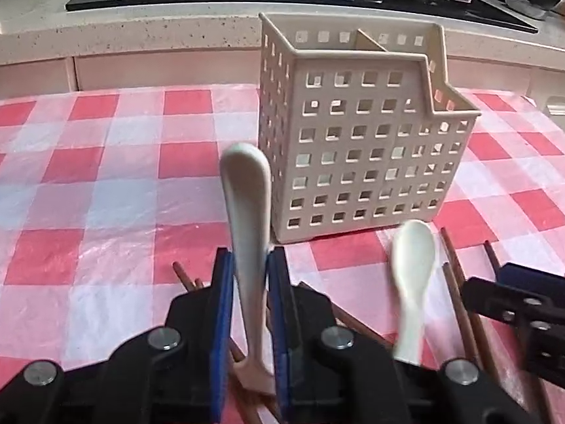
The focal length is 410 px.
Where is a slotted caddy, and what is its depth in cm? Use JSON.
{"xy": [357, 150], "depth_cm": 25.1}
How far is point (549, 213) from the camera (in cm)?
32.5
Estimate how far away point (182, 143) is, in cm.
39.4
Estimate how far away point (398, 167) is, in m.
0.27
